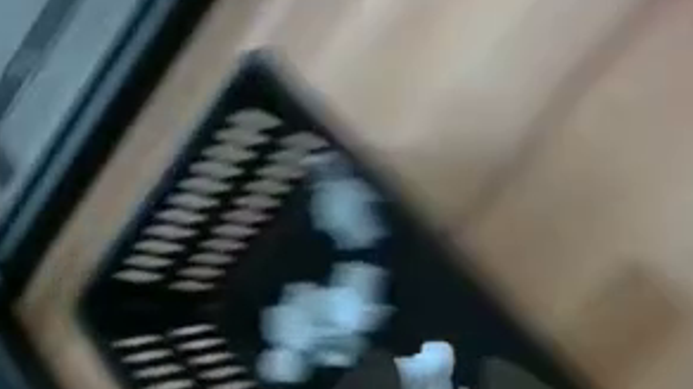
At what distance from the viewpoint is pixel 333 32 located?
28.4 centimetres

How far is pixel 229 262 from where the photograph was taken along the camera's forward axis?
0.934 ft

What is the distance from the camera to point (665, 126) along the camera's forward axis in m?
0.221

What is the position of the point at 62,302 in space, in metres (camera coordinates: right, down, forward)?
(-0.124, 0.048, 0.338)

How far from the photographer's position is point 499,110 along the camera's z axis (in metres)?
0.248

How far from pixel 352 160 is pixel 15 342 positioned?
199 mm

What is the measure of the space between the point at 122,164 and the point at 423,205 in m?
0.140

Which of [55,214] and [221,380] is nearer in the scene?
[221,380]

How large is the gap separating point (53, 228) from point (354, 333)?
15.8 cm

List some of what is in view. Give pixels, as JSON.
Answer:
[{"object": "black mesh basket", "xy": [198, 238]}]

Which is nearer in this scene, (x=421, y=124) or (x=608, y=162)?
(x=608, y=162)

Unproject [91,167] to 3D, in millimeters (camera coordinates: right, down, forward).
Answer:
(-107, -11, 327)

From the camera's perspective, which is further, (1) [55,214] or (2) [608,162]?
(1) [55,214]

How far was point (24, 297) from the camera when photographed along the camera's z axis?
0.349 m

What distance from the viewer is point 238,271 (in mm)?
286

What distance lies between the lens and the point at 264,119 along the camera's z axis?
0.246 m

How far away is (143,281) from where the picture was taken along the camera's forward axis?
0.267 metres

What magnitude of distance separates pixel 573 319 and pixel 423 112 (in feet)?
0.277
